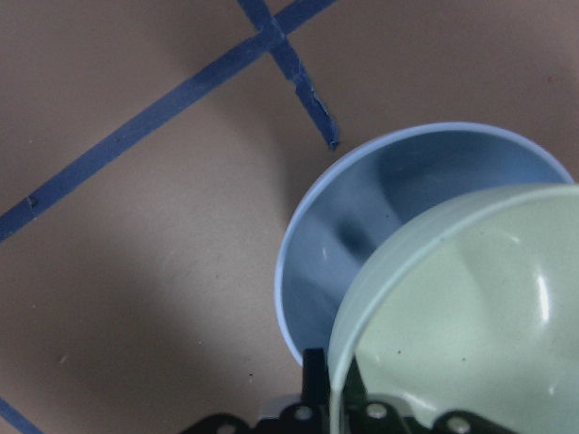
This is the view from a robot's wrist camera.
Input: Camera-wise, the spot at pixel (186, 366) or the spot at pixel (554, 166), which is closer?
Output: the spot at pixel (554, 166)
Input: What is the distance between the camera and the spot at pixel (42, 6)? I need it in inches. No need to be exact.
Output: 7 in
Input: Which is closest to the camera between the spot at pixel (490, 215) and the spot at pixel (223, 201)?
Output: the spot at pixel (490, 215)
Input: In terms of distance to the camera, which is greater: the spot at pixel (146, 426) or the spot at pixel (180, 45)?
Output: the spot at pixel (146, 426)
Input: How far is the spot at pixel (180, 45) away from the spot at pixel (42, 6)? I need it in inches. No need to be exact.
Output: 2 in
